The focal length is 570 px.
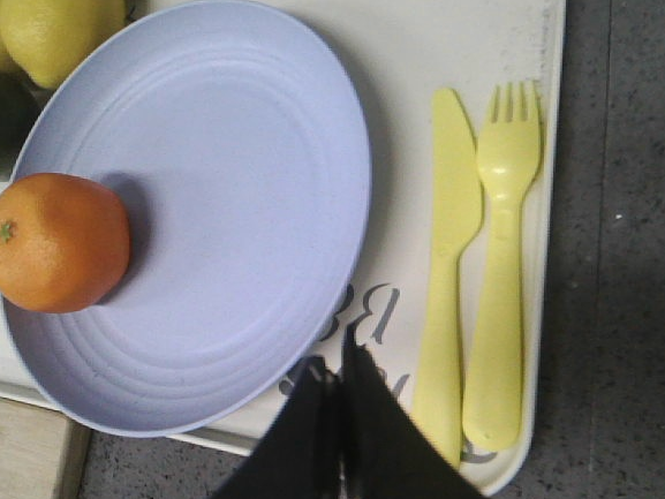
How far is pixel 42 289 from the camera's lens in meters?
0.27

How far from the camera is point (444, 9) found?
0.905 feet

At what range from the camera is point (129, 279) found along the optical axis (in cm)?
31.4

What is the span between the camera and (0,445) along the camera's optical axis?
0.989 ft

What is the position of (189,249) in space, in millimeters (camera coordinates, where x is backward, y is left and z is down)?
(-304, 77, 0)

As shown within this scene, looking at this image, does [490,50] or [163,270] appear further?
[163,270]

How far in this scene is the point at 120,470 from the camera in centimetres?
29.1

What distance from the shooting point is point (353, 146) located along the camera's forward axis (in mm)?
265

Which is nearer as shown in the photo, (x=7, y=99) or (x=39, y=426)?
(x=39, y=426)

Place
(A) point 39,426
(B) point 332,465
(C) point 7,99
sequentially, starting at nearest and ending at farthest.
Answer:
(B) point 332,465
(A) point 39,426
(C) point 7,99

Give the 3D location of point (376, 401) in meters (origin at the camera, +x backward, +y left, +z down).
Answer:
(-0.092, -0.007, 0.025)

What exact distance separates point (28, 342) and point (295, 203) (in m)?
0.16

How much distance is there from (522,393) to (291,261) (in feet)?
0.40

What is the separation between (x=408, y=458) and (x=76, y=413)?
237 millimetres

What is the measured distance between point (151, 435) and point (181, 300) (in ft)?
0.24

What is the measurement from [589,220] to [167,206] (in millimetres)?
214

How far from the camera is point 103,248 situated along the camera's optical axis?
0.28 meters

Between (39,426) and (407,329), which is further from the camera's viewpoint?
(39,426)

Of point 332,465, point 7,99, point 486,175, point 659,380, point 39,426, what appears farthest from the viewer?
point 7,99

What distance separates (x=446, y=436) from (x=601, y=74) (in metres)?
0.17

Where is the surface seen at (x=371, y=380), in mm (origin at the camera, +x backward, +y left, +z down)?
(-100, -7, 23)

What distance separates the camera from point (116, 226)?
29.1cm

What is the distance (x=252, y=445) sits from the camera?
0.854 ft
